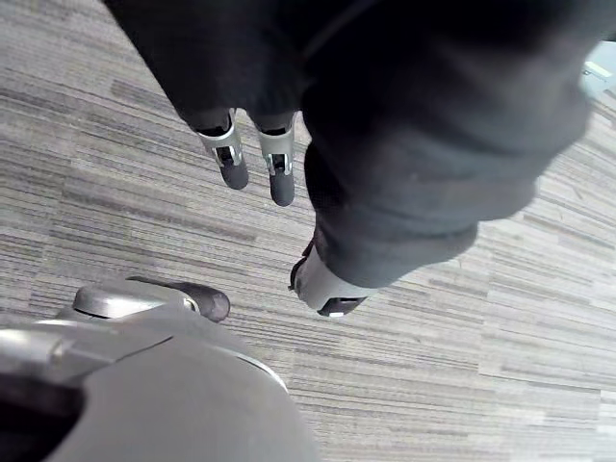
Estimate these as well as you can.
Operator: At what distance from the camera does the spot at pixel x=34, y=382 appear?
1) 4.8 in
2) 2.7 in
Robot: 2) 2.7 in
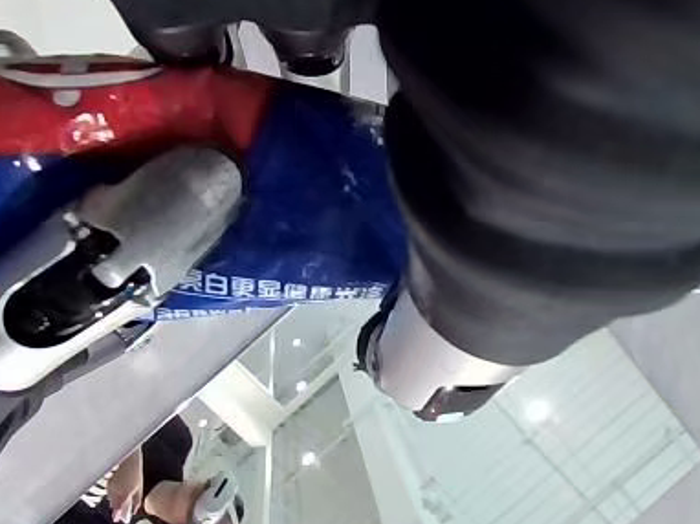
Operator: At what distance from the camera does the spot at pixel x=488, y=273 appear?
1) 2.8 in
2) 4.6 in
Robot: 1) 2.8 in
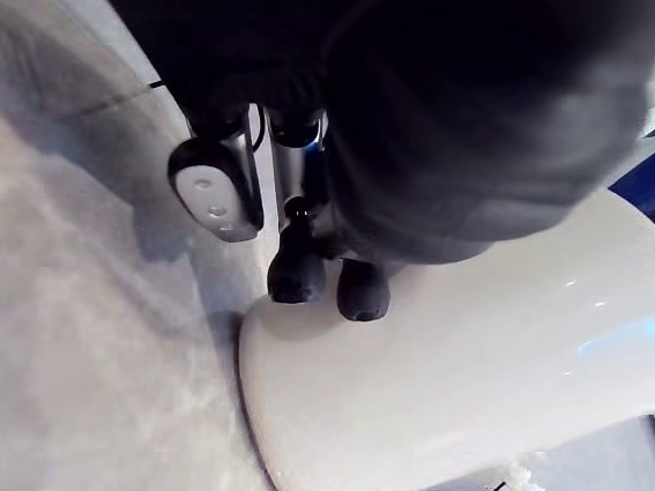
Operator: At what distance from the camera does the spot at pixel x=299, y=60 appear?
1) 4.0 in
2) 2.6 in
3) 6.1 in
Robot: 2) 2.6 in
